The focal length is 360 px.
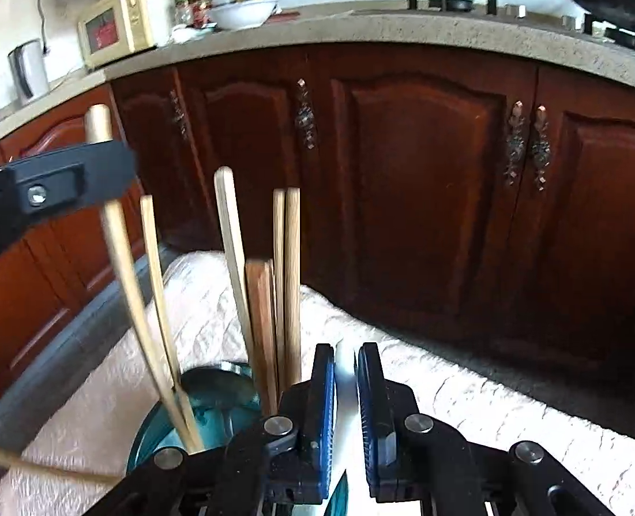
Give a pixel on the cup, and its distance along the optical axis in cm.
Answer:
[214,387], 17.4 cm

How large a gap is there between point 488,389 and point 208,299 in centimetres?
26.7

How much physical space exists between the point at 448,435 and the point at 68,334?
4.500 feet

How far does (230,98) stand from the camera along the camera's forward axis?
0.726m

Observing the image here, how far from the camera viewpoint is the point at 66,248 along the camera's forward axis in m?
0.983

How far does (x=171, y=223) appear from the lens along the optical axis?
1210mm

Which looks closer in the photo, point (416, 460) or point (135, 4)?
point (416, 460)

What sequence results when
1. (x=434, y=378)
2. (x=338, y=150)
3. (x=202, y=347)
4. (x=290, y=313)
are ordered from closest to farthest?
(x=290, y=313) → (x=434, y=378) → (x=202, y=347) → (x=338, y=150)

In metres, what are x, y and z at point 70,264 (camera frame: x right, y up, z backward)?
(-0.855, -0.019, -1.012)

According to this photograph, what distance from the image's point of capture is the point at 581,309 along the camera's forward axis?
1.843 feet

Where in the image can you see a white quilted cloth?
[566,462]

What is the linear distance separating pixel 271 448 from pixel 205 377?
0.108 meters

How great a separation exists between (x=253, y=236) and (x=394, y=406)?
93.2cm

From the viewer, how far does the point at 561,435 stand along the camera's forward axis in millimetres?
181

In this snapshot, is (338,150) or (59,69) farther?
(59,69)

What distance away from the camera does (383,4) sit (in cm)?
83.7

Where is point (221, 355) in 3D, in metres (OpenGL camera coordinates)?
(-0.086, -0.087, -0.303)

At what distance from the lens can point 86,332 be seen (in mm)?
1062

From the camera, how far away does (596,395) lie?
2.128 feet

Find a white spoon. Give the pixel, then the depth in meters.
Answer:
(345,410), 0.116 meters
